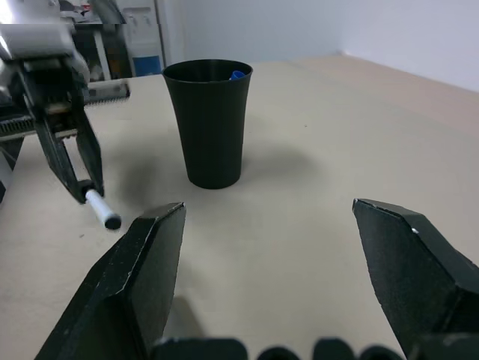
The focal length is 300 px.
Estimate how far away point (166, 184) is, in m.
0.300
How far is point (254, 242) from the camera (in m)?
0.232
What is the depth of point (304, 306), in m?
0.185
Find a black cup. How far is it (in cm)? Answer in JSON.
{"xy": [202, 106], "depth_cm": 23.7}
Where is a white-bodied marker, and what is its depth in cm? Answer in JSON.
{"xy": [102, 214], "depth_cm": 20.1}
